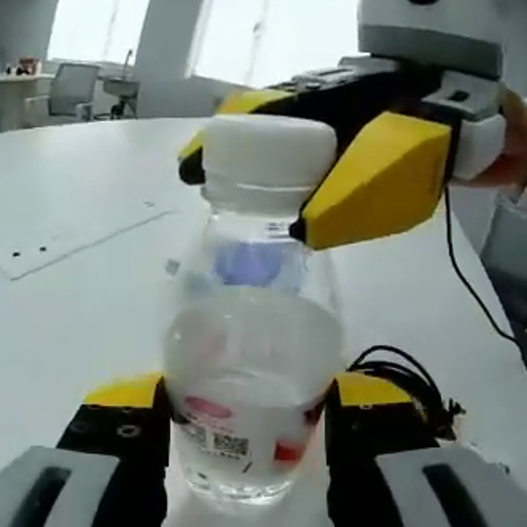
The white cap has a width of 2.9 centimeters.
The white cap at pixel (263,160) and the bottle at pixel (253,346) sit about 4.5 centimeters from each other.
